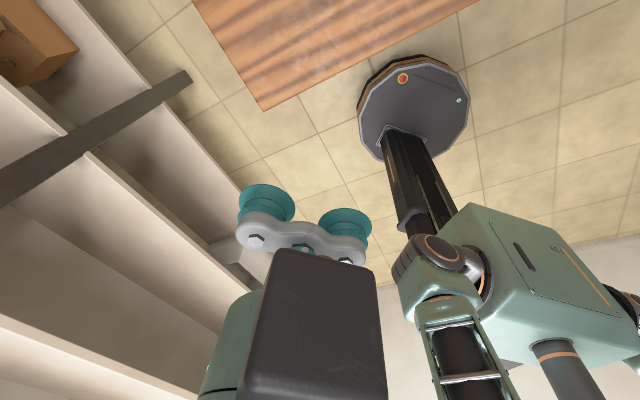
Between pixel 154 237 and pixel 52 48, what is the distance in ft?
2.783

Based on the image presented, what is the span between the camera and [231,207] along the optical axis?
1.688 meters

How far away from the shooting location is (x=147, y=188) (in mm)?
1631

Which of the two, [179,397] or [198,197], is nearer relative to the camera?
[179,397]

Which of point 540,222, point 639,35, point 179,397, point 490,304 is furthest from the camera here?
point 540,222

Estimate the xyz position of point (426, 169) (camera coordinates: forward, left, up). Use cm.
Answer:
(113.0, -46.4, 13.3)

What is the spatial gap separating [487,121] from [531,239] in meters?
1.289

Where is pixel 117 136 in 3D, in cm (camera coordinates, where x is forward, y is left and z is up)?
(140.6, 109.8, 34.4)

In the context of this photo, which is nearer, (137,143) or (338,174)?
(137,143)

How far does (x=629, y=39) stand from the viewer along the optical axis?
1278mm

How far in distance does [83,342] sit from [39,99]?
50.97 inches

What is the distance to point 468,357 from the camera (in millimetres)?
311

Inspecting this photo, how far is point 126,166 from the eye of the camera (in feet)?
5.025

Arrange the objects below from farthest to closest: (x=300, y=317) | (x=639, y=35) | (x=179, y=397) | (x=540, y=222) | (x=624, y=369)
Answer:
(x=540, y=222)
(x=624, y=369)
(x=639, y=35)
(x=179, y=397)
(x=300, y=317)

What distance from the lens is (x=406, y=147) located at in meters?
1.240

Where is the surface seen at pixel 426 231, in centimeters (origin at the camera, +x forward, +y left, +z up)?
(81.3, -33.4, -9.9)

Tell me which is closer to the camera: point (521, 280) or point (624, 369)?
point (521, 280)

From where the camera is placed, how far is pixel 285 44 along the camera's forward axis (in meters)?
0.691

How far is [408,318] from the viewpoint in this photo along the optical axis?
1.395 ft

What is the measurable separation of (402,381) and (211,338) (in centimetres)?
153.7

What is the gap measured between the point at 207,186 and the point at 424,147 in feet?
4.143

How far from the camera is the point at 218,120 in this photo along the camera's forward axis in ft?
5.568

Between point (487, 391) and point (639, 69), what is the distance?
2044 mm
